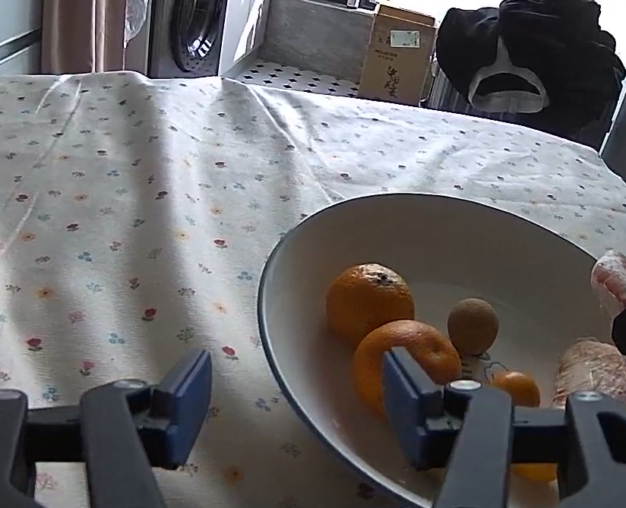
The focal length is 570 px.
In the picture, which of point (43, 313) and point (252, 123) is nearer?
point (43, 313)

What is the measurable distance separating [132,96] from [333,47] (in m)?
2.446

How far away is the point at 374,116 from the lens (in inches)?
19.78

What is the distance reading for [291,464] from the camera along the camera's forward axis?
0.667ft

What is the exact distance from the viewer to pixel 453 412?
0.338 feet

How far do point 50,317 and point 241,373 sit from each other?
0.092 metres

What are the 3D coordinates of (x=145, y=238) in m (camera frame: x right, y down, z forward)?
(-0.090, -0.008, 0.294)

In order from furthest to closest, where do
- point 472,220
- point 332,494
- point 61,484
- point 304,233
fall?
point 472,220, point 304,233, point 332,494, point 61,484

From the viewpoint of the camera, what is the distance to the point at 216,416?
0.214 meters

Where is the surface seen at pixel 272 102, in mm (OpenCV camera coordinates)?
(-35, -131, 474)

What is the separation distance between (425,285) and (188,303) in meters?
0.124

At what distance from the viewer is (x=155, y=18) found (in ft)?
5.004

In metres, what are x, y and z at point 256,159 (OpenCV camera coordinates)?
(-0.040, -0.066, 0.393)

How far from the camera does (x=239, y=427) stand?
0.693 feet

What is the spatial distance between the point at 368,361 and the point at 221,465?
0.068 meters

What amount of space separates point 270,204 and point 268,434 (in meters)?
0.171

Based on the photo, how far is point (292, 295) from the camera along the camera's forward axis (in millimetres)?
241

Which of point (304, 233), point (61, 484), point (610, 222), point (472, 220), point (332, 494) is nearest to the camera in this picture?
point (61, 484)

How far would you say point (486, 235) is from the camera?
31.1cm

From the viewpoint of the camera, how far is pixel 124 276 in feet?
0.893

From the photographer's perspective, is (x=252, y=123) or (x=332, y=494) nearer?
(x=332, y=494)

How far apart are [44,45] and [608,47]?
1278 mm
